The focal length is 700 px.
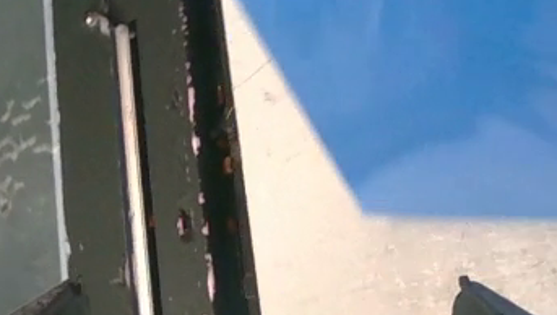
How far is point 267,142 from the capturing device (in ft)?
1.181

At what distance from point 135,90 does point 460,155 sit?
9.24 inches

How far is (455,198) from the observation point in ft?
0.920

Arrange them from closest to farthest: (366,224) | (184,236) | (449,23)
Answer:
(449,23) < (366,224) < (184,236)

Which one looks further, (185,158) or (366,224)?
(185,158)

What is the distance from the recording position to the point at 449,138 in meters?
0.252

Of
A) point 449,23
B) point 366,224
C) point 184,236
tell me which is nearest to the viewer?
point 449,23

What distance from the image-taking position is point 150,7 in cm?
42.7

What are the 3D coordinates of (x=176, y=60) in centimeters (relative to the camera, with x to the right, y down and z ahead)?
(-5.9, -5.4, 40.7)

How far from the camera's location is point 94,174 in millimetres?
435

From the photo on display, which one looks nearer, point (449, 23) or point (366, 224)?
point (449, 23)

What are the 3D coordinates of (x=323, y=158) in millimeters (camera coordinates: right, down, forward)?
(22, 1, 337)

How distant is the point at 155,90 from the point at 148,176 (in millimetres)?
51

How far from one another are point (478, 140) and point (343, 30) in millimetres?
64

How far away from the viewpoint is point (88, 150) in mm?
443

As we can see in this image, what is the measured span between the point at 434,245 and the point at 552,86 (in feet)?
0.333

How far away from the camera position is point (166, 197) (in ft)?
1.306

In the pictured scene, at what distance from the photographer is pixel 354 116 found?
258 millimetres

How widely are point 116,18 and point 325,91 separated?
0.236 metres

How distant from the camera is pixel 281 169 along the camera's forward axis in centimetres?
35.3

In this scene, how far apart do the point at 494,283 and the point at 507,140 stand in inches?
2.67

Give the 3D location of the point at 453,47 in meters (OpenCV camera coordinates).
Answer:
(0.053, -0.033, 0.215)
